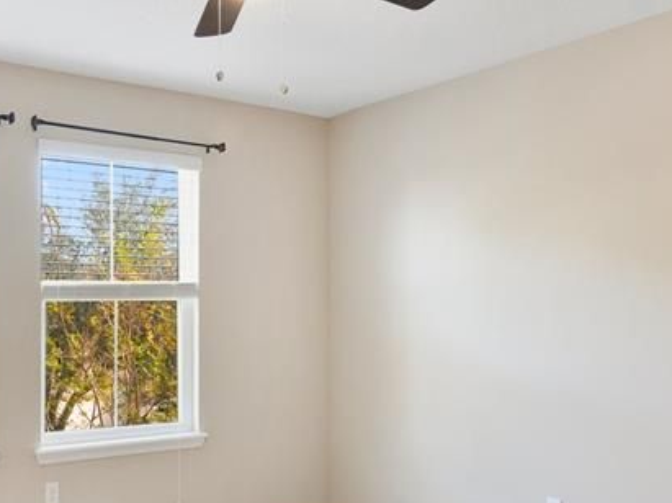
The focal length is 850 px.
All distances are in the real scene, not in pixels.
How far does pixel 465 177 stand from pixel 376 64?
2.46 feet

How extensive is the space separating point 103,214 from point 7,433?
1.24 m

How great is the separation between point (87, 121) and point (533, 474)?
110 inches

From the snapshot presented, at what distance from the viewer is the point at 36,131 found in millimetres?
4008

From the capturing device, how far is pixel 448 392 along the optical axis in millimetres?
4548

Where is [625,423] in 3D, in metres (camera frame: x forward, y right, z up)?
(3.82, 1.20, -0.74)

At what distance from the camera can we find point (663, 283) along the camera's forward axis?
375cm

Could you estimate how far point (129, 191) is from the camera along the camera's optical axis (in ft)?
14.6

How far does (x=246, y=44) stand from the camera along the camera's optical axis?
389cm

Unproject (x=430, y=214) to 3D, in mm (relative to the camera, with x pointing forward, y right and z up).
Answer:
(4701, 477, 190)

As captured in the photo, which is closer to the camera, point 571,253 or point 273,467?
point 571,253

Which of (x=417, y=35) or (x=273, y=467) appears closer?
(x=417, y=35)

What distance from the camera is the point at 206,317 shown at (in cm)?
468

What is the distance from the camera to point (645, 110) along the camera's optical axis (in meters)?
3.84

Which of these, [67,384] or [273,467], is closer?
[67,384]

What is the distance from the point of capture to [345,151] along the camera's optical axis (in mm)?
5227

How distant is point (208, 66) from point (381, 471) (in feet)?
8.03

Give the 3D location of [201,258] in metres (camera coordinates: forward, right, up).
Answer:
(4.68, -0.76, -0.04)

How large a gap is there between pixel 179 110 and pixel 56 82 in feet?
2.42

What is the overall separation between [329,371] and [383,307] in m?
0.60

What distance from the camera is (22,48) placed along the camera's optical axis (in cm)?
374
